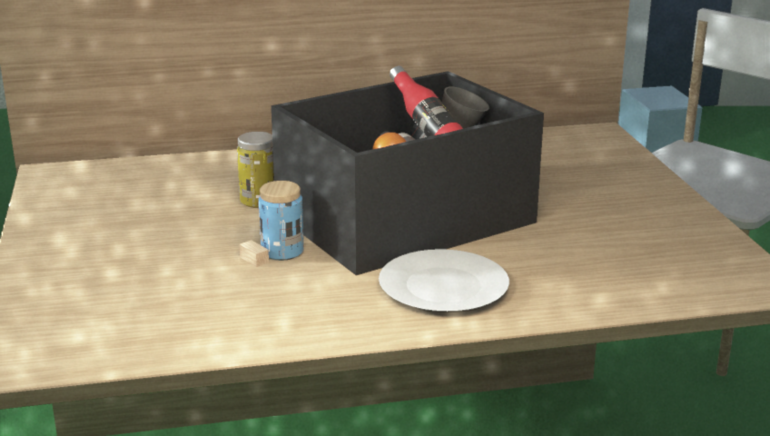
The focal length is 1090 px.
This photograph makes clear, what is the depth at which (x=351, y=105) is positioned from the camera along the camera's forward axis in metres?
2.091

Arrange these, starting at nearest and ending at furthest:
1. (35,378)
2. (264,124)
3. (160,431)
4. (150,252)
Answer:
1. (35,378)
2. (150,252)
3. (264,124)
4. (160,431)

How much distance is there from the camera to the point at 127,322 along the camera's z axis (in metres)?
1.726

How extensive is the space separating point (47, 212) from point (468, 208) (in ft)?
2.682

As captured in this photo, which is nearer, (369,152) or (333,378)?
(369,152)

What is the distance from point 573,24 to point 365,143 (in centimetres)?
63.6

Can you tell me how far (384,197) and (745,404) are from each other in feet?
4.645

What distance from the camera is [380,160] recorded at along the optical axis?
1.810 metres

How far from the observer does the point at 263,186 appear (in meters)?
1.904

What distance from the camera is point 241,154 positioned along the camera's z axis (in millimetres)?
2082

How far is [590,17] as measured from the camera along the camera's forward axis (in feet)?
8.090

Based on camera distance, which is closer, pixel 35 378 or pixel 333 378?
pixel 35 378

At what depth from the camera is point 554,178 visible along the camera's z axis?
7.422 feet

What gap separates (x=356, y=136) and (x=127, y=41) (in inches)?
21.60

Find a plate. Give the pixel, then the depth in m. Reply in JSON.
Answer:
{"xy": [443, 280], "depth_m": 1.848}

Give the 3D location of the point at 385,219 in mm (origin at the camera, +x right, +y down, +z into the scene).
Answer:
(1, 2, 1861)

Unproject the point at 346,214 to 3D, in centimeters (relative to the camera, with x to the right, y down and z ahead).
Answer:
(-6.6, -0.5, 185.0)

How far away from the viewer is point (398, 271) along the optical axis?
1.863 metres
